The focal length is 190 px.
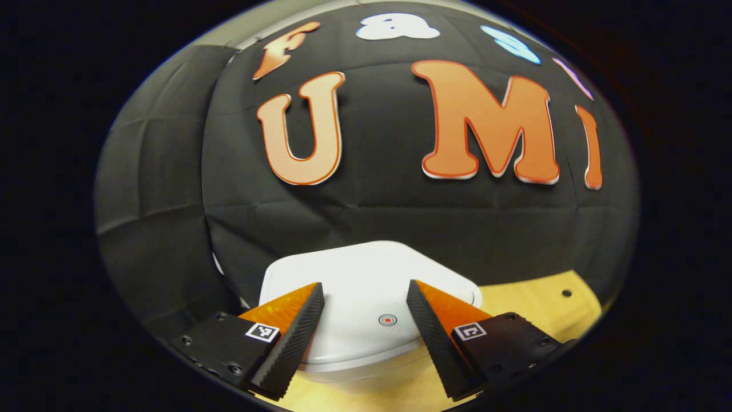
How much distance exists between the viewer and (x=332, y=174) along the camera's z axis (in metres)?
0.440

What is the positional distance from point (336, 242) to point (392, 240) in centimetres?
18.2

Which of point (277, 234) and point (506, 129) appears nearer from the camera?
point (506, 129)

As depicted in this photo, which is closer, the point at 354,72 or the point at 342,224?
the point at 354,72

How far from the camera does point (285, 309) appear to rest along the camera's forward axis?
0.094 metres

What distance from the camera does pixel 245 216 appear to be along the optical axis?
0.577 metres

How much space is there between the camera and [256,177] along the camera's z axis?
1.755 feet

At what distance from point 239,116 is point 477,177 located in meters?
0.805

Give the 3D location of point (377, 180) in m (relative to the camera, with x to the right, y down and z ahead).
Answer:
(0.028, -0.076, 0.418)

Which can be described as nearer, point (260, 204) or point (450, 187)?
point (450, 187)

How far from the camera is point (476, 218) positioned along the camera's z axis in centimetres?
37.6

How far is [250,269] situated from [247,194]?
39.0 cm

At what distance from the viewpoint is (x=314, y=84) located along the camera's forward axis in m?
0.354

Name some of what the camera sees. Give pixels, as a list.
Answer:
- wooden desk [531,297]
- closed bin lid [366,280]

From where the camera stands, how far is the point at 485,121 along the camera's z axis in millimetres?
285

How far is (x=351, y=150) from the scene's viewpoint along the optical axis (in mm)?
408

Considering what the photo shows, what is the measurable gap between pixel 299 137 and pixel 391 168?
0.267 metres

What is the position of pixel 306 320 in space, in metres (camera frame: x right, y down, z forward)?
(-0.038, 0.081, 0.094)
